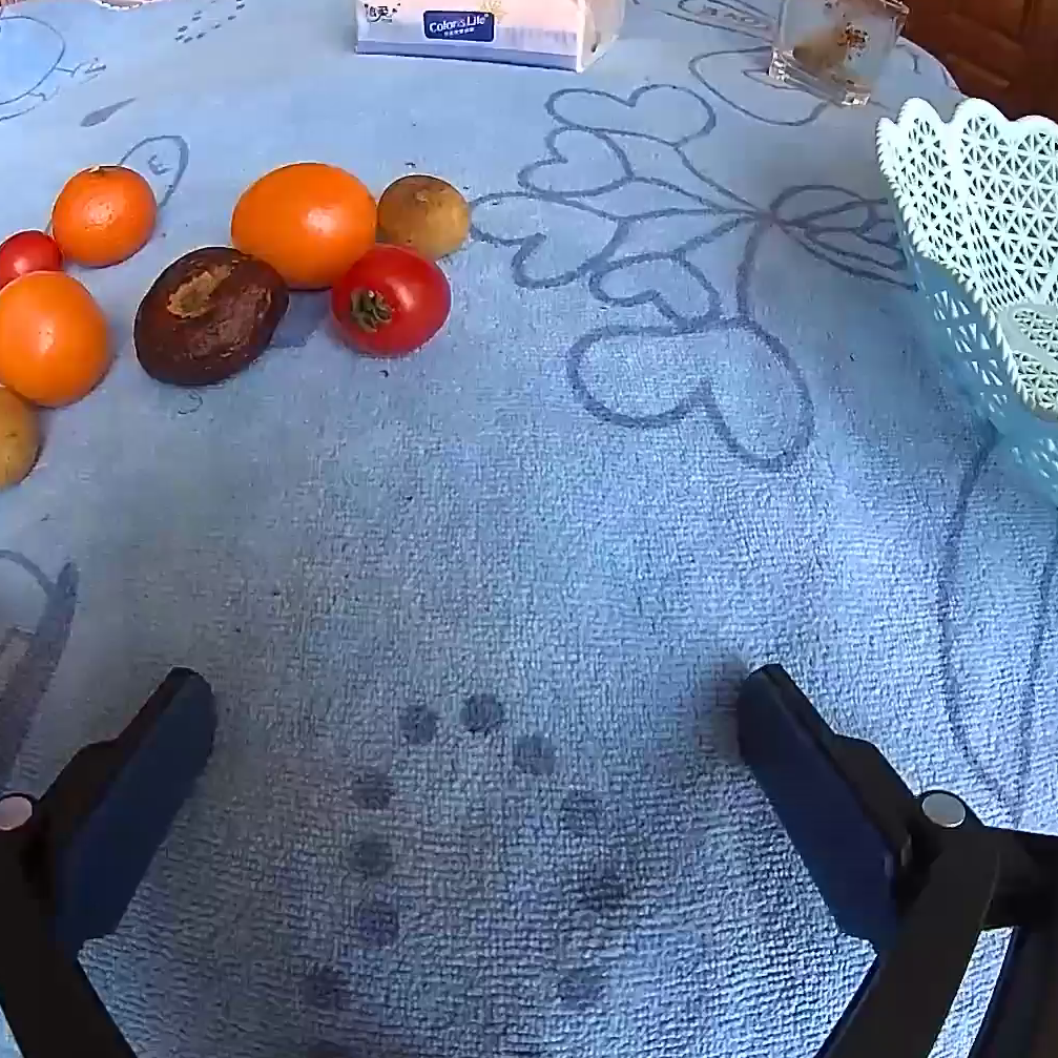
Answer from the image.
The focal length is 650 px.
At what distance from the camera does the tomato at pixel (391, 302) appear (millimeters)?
143 mm.

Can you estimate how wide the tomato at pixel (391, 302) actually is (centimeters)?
2.7 cm.

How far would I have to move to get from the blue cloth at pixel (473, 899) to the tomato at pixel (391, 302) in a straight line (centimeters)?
12.2 cm.

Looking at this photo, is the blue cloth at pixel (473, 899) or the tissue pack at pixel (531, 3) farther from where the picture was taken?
The tissue pack.

